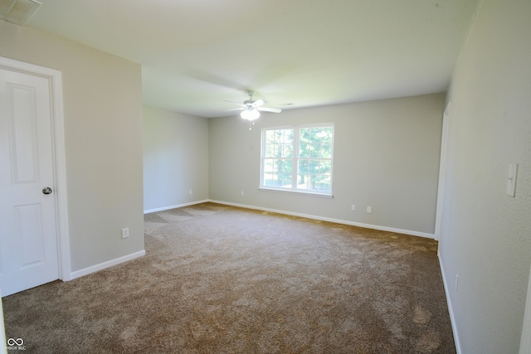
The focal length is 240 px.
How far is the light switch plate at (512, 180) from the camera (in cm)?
98.9
